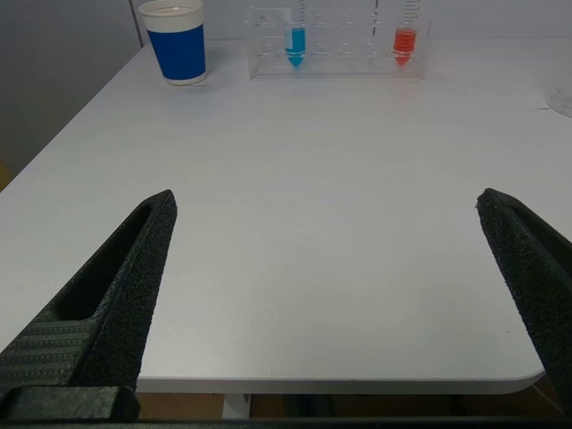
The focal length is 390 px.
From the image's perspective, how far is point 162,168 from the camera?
376mm

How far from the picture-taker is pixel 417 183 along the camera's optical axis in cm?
34.2

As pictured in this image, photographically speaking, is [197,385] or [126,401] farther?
[197,385]

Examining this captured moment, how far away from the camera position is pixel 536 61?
55.2cm

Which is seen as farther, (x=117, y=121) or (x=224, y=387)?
(x=117, y=121)

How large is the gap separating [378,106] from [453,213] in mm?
201

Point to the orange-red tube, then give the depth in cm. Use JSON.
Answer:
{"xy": [403, 45], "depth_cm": 50.4}

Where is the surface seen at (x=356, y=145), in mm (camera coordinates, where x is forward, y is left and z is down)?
(395, -73, -72)

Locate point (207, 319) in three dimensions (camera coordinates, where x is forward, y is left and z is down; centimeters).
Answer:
(24.6, 5.0, 6.6)

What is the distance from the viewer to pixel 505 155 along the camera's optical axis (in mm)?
369

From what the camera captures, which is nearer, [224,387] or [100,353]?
[100,353]

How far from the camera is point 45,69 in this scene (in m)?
0.765

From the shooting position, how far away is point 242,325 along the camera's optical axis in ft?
0.791

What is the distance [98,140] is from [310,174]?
24.2cm

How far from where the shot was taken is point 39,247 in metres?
0.302

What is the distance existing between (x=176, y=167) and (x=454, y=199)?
0.260 meters

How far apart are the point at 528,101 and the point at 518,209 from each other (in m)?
0.450

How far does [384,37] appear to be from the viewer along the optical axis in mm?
510

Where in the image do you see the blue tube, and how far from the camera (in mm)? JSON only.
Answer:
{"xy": [295, 45], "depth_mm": 520}
